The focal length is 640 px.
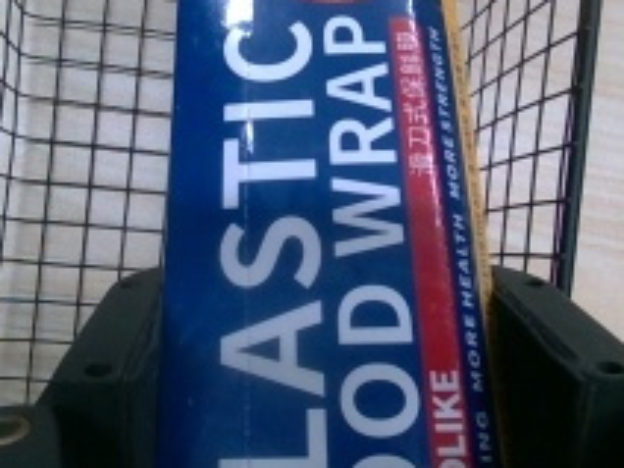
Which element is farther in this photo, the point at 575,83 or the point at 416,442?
the point at 575,83

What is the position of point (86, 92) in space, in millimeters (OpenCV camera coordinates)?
(-74, -47, 209)

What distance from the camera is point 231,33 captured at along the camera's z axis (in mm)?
90

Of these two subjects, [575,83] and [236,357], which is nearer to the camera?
[236,357]

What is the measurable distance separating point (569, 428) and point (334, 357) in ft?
0.09

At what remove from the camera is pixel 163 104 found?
0.700 ft

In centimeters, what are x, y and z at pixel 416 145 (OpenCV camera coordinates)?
(1.4, -1.2, 8.7)

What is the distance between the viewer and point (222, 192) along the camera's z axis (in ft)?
0.27

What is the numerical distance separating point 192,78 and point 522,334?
5.5 centimetres

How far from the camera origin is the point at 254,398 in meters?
0.07

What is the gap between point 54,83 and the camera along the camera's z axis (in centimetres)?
20.7

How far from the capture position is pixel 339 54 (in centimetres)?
9.0

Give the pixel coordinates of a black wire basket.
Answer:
[10, 142]

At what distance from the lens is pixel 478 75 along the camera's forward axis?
0.23 m

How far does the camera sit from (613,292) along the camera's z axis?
0.24 metres

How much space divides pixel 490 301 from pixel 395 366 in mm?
18

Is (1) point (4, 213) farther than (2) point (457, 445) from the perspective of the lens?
Yes

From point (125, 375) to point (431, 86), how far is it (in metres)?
0.06
